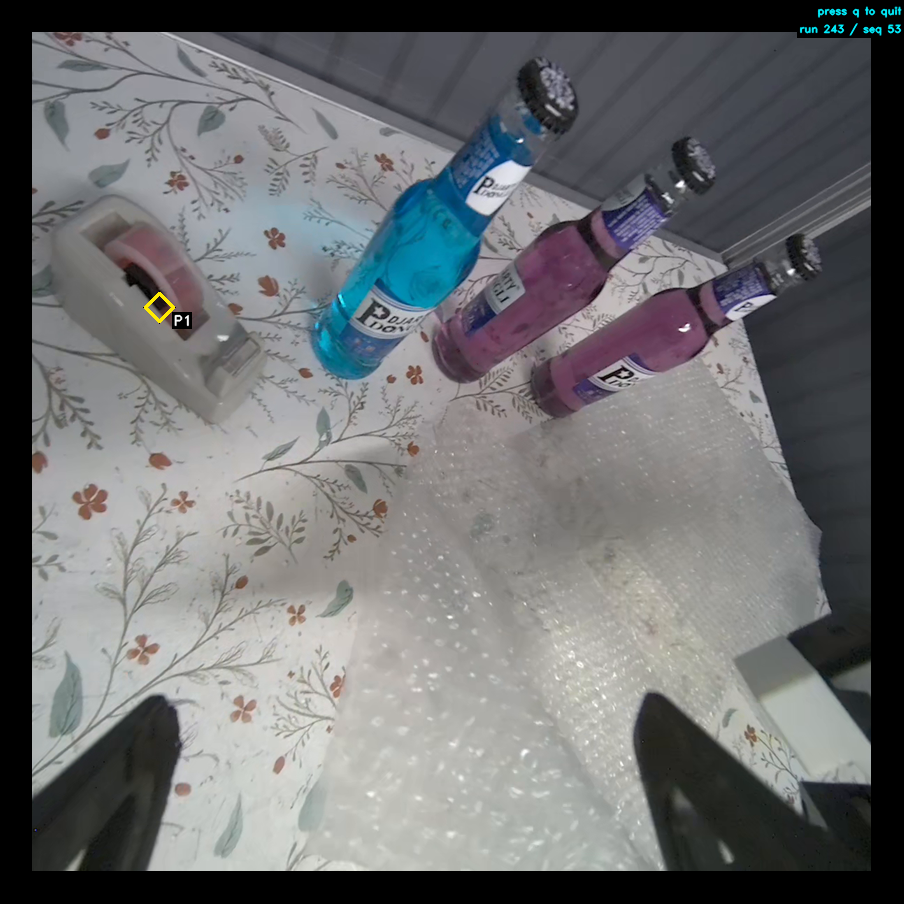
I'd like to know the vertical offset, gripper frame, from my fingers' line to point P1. up: 3.8 cm
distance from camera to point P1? around 25.6 cm
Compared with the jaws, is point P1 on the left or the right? left
